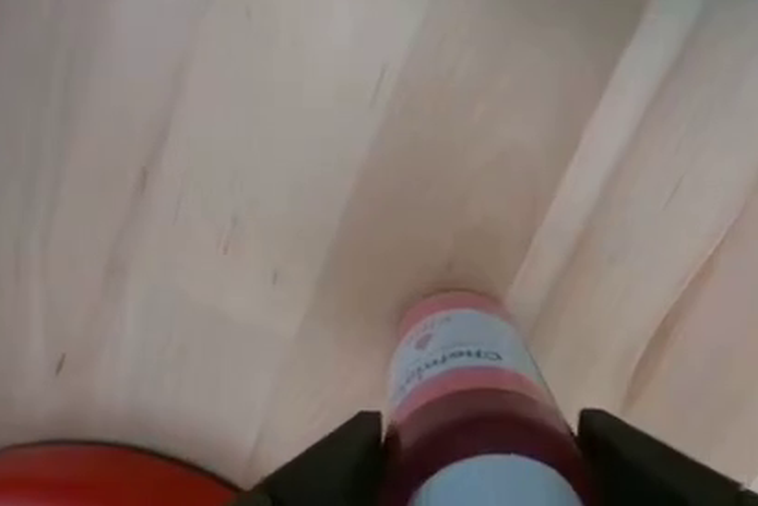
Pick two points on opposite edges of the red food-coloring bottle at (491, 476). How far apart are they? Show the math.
Actual size ≈ 2.9 cm
Edge pixels: (382, 501), (580, 457)
Size in the image = √((580 - 382)² + (501 - 457)²) = 203 px
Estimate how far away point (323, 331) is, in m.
0.160
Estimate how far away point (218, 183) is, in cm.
14.8
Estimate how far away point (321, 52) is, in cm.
14.0
